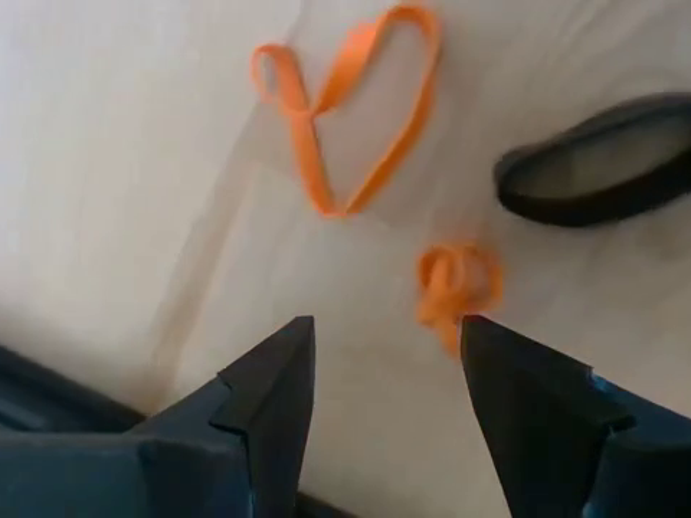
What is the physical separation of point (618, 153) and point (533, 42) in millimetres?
35

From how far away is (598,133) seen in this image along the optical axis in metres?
0.110

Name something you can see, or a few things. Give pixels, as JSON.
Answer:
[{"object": "black band", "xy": [631, 156]}]

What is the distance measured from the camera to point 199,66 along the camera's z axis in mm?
126

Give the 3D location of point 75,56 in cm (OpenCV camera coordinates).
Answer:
(-7.6, -5.7, 13.1)

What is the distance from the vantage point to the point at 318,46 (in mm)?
119

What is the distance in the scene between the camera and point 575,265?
13.1 cm

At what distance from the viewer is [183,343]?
0.546 ft

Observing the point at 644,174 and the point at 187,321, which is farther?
the point at 187,321

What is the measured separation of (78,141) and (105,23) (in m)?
0.036

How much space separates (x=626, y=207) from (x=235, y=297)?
11.5cm

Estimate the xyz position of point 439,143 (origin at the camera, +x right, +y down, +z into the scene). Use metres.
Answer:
(0.025, -0.031, 0.124)

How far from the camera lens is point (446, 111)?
120 mm

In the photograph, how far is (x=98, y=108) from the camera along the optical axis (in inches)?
5.34

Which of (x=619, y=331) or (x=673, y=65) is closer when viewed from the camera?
(x=673, y=65)

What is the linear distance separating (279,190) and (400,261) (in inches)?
1.62

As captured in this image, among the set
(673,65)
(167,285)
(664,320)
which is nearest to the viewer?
(673,65)

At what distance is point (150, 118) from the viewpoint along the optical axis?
135 mm
